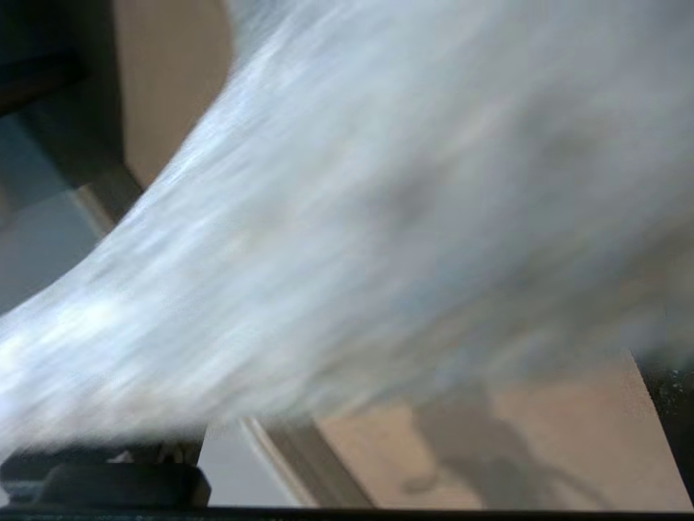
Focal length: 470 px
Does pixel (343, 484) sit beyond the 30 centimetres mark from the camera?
yes
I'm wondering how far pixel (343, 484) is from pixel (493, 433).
30.6 centimetres
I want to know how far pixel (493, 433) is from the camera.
32.3 centimetres
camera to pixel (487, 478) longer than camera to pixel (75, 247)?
no
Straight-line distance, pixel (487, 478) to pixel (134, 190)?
47.9 centimetres
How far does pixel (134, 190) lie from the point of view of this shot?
55.7 centimetres
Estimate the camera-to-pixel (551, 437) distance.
26.6 centimetres
